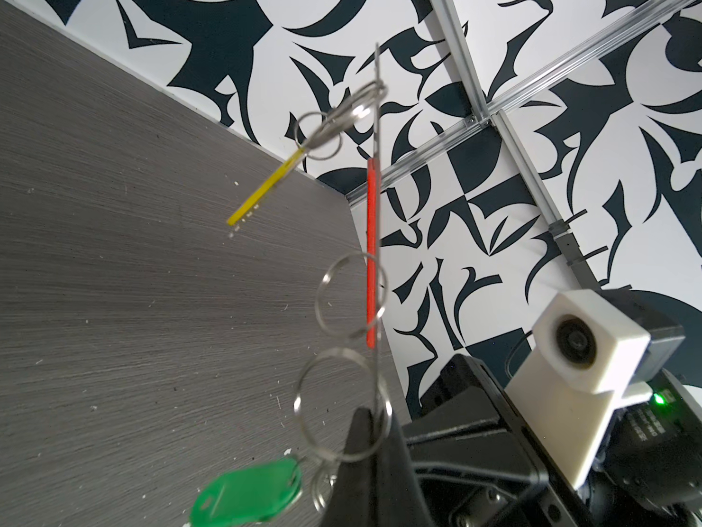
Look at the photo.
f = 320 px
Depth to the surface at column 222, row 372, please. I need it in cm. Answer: 39.9 centimeters.
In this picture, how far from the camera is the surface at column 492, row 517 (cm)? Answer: 14.6 centimeters.
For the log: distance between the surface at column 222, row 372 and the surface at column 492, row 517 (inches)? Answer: 13.1 inches.
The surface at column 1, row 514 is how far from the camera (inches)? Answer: 9.3 inches.
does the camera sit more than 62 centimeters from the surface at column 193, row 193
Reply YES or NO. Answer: NO.
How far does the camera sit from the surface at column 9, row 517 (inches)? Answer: 9.4 inches.
